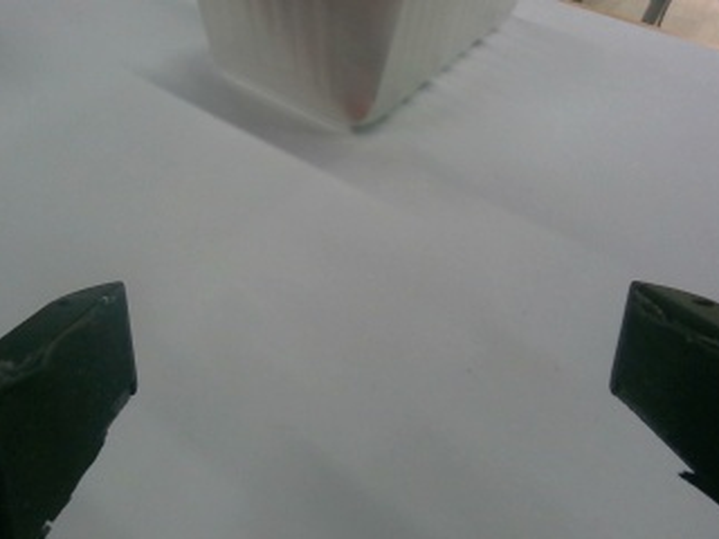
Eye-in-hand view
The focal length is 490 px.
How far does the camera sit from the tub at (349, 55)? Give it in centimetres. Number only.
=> 24.0
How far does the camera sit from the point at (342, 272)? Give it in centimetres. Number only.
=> 22.1
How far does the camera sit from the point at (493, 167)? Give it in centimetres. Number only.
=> 27.4
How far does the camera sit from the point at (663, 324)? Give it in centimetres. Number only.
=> 7.7
